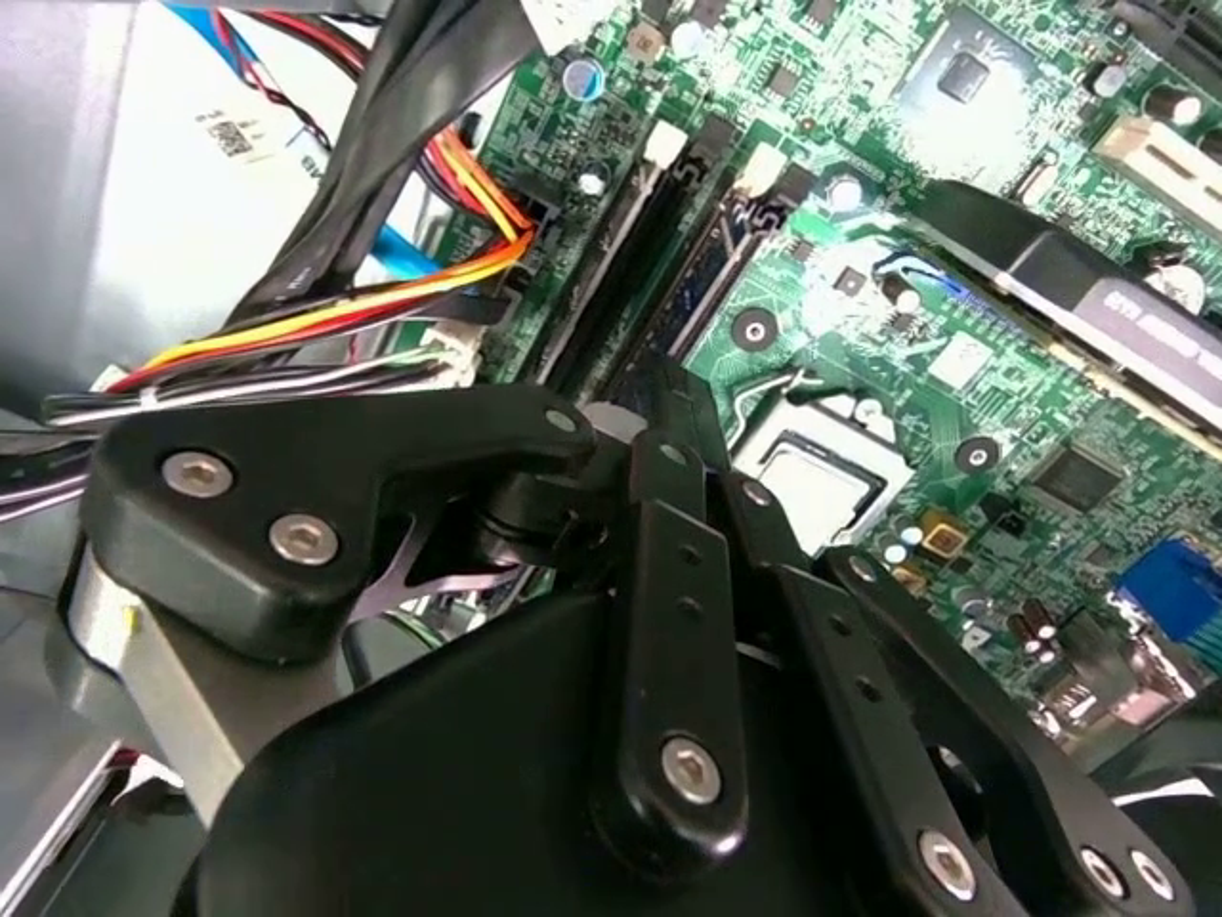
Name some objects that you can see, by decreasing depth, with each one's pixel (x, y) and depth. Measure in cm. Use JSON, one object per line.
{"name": "green motherboard", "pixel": [1032, 486], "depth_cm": 21.5}
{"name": "yellow red cable bundle", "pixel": [466, 178], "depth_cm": 14.0}
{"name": "black flat cable", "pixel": [358, 245], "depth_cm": 14.0}
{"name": "black flat cable", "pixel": [484, 46], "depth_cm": 10.7}

